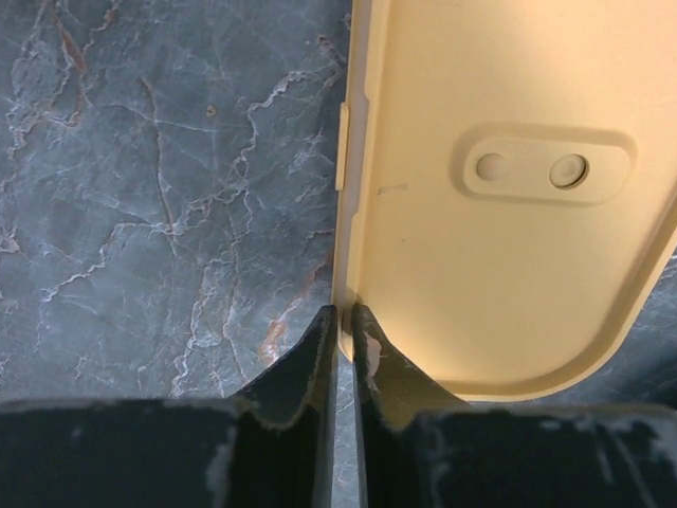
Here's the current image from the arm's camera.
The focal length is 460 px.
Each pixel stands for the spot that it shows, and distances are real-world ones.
Measured point to point, the spot at pixel (48, 180) and the spot at pixel (555, 78) are 6 inches apart.
Looking through the camera, the spot at pixel (103, 207) is about 5 inches away.
Out of the spot at pixel (657, 333) and the spot at pixel (555, 78), the one further from the camera is the spot at pixel (657, 333).
Measured point to point, the spot at pixel (657, 333) and the spot at pixel (103, 207) are 8 inches apart.
Judging by eye, the spot at pixel (48, 180) is 5 inches from the camera.
As the crow flies, the spot at pixel (243, 95) to the spot at pixel (73, 386) is 6 inches.
In terms of distance to the camera, between the spot at pixel (243, 95) and the spot at pixel (73, 386) the larger belongs to the spot at pixel (73, 386).
The depth of the spot at pixel (588, 137) is 5 inches.
